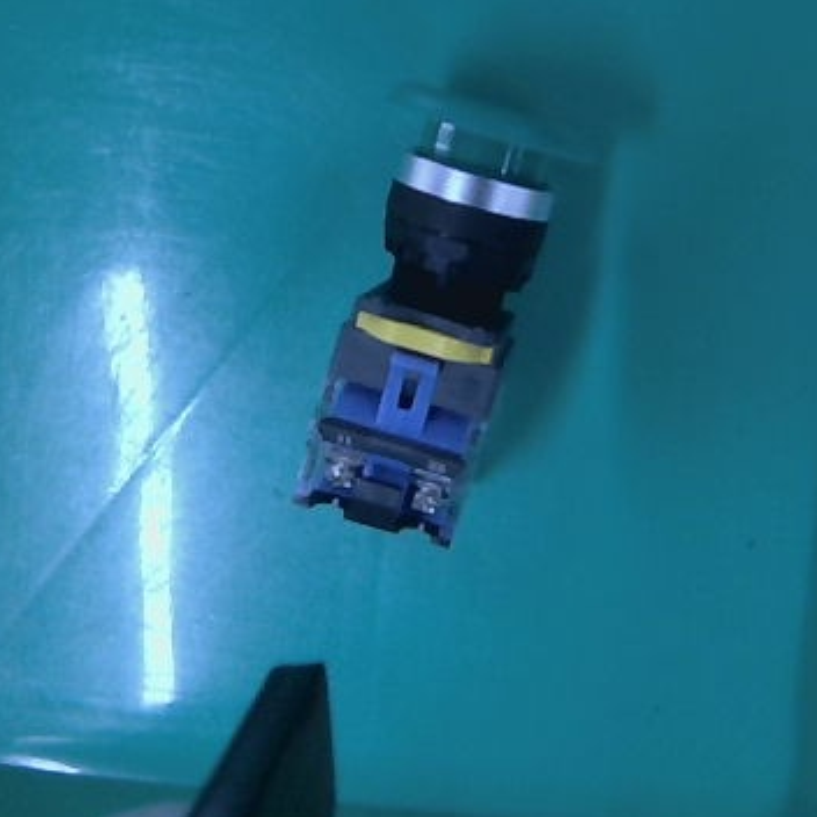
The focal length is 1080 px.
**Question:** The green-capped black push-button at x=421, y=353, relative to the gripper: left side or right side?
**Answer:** Left

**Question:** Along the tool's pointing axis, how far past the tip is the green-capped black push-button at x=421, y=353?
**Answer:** 0.032 meters

